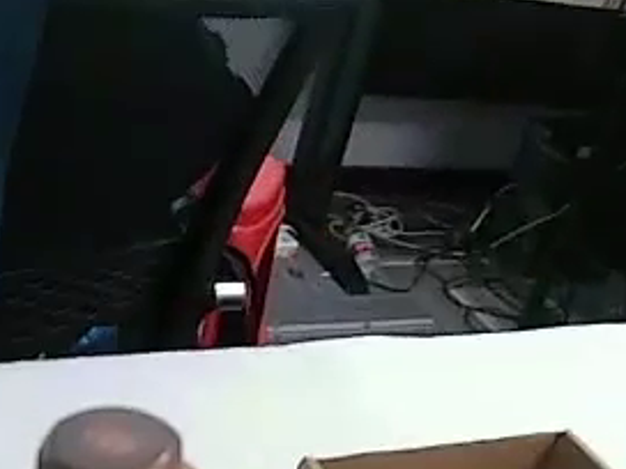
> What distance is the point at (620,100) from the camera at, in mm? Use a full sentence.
The distance between the lens and the point at (620,100) is 2289 millimetres.
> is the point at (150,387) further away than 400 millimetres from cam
Yes.
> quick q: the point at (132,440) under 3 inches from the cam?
No.
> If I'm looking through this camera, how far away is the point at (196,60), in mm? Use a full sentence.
From the viewpoint of this photo, the point at (196,60) is 687 millimetres away.
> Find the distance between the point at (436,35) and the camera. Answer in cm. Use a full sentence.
The depth of the point at (436,35) is 245.1 centimetres.
